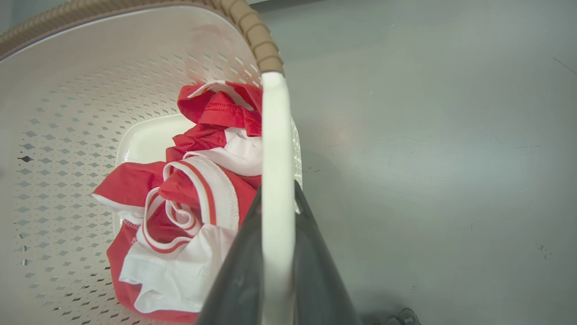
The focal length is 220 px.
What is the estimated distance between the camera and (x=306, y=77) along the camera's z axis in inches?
13.72

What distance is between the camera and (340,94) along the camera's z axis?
34.6 centimetres

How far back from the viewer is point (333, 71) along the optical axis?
1.131 ft

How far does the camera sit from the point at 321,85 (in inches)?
13.71

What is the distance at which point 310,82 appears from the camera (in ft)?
1.140
